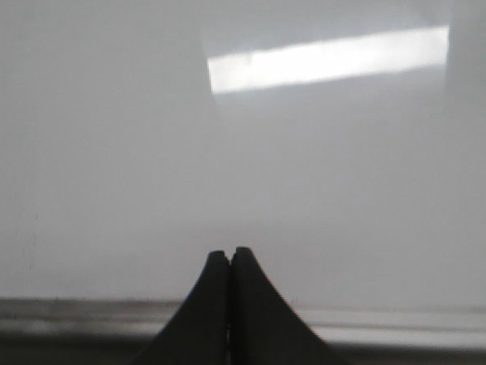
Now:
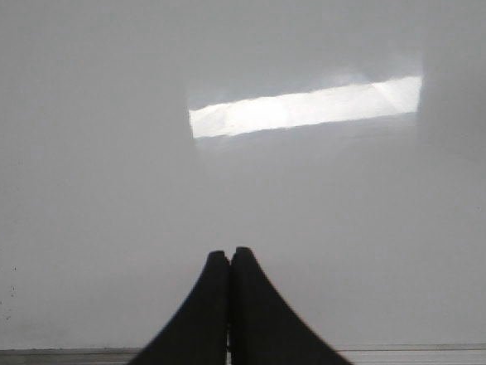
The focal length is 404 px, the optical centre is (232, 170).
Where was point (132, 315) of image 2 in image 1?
[152, 268]
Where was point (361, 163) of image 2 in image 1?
[388, 118]
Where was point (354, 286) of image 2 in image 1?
[377, 244]
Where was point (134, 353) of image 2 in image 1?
[155, 304]
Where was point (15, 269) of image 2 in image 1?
[36, 222]
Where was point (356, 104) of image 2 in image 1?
[385, 54]
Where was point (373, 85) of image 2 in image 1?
[405, 33]
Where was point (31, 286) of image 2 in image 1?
[53, 239]
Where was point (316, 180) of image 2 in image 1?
[340, 135]
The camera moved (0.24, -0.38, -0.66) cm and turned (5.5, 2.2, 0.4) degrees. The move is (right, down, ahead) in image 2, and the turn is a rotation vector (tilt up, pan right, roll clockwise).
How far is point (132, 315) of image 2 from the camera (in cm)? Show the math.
In image 1: (152, 268)
Lens distortion: small
Corrected for the turn = (152, 268) rotated by (-5.5, -2.2, -0.4) degrees = (134, 312)
Disparity in y = 312 - 315 = -3 px, too small to triangulate
Depth by eye: about 23.3 cm
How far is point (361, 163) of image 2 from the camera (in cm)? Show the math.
In image 1: (388, 118)
Lens distortion: small
Corrected for the turn = (388, 118) rotated by (-5.5, -2.2, -0.4) degrees = (369, 157)
Disparity in x = 369 - 361 = 8 px, too small to triangulate
Depth by eye: about 24.4 cm
